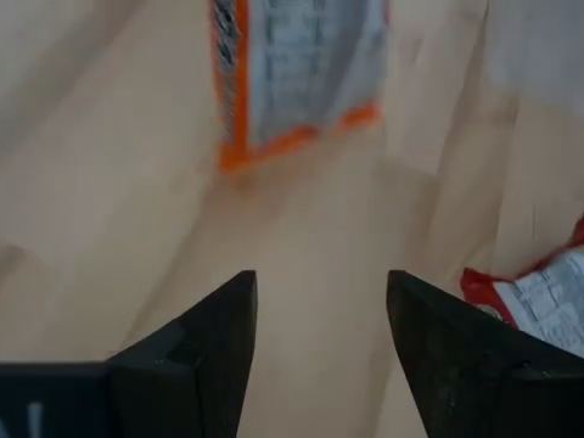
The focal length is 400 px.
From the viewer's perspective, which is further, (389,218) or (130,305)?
(389,218)

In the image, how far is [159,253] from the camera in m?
0.220

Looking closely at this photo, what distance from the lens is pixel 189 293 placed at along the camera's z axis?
0.705ft

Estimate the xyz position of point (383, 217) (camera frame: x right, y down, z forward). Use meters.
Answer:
(0.060, -0.001, 0.257)

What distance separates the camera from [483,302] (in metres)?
0.216

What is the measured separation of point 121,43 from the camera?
0.271 metres

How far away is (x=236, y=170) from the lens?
9.83 inches

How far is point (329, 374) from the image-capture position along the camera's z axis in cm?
21.3

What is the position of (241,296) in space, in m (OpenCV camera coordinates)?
(-0.011, 0.017, 0.086)

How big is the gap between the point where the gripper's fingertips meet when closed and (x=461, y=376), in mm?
46

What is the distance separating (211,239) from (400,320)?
0.507 feet

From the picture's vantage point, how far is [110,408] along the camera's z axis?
35 mm

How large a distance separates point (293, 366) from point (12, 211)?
0.575 ft

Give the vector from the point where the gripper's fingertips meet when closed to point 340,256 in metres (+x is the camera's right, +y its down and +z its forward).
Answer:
(0.019, 0.003, 0.132)

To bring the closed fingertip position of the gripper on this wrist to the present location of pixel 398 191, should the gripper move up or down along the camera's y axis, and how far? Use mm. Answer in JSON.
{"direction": "up", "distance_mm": 39}

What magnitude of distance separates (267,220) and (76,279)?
0.358ft

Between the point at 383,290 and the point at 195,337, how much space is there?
0.614 feet

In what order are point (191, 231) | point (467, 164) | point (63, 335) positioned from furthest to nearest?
1. point (467, 164)
2. point (191, 231)
3. point (63, 335)

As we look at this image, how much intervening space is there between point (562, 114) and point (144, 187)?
33.6 cm

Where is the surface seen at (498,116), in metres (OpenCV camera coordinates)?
(0.164, -0.082, 0.313)

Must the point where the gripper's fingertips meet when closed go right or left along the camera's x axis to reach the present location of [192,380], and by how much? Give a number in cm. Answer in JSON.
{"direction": "left", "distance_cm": 2.4}

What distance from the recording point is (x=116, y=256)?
21.5cm

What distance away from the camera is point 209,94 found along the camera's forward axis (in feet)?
0.880

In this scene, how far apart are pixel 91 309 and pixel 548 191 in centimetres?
31.7

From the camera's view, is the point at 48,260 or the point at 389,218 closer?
the point at 48,260

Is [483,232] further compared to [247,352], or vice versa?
[483,232]

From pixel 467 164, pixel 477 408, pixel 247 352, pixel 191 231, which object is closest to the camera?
pixel 477 408
